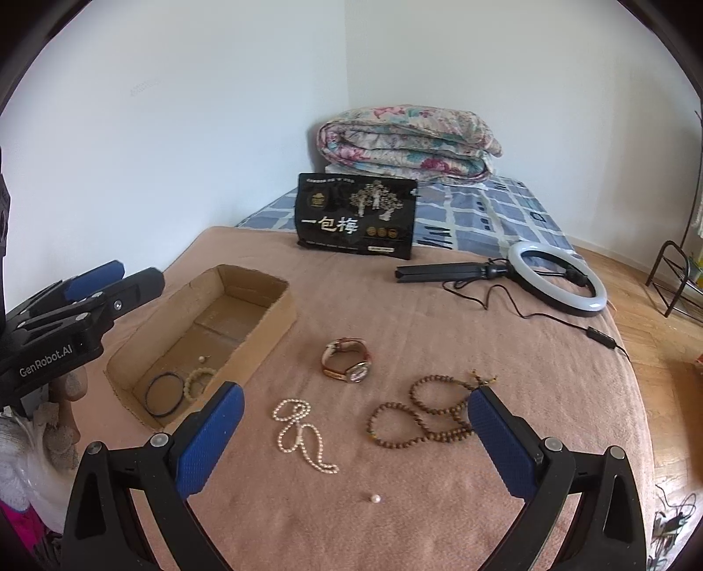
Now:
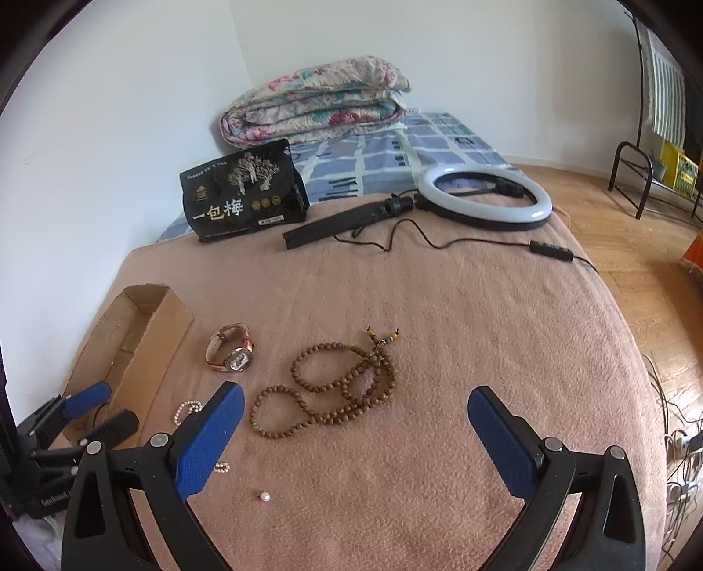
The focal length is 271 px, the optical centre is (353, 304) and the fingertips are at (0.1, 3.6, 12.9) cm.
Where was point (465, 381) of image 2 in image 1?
[538, 423]
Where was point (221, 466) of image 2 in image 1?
[328, 467]
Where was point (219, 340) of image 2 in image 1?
[333, 348]
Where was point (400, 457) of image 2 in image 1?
[491, 473]
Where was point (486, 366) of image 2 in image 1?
[552, 416]
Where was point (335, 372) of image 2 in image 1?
[447, 400]
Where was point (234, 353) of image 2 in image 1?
[357, 366]
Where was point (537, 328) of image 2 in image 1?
[586, 395]
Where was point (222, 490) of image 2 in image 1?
[326, 490]
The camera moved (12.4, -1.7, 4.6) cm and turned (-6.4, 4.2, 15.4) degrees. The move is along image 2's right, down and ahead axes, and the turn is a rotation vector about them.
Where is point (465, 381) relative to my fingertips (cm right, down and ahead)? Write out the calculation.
Same point in image 1: (538, 423)
Lens distortion: too large to triangulate
Estimated depth: about 22.2 cm
Right of the camera: about 10.0 cm
Down from the camera: about 6.8 cm
Offset = (right, down, depth) - fingertips = (10.0, 6.8, 22.2) - (0.1, 3.6, 12.9) = (9.9, 3.2, 9.3) cm
Is that point where the fingertips would close? no
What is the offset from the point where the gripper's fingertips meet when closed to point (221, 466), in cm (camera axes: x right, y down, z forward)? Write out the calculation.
Same point in image 1: (328, 467)
Lens distortion: too large to triangulate
Estimated depth: about 20.0 cm
Right of the camera: about -12.6 cm
Down from the camera: about 15.3 cm
Offset = (right, down, depth) - fingertips = (-12.6, 15.3, 20.0) - (0.1, 3.6, 12.9) = (-12.7, 11.7, 7.1) cm
Is that point where the fingertips would close? no
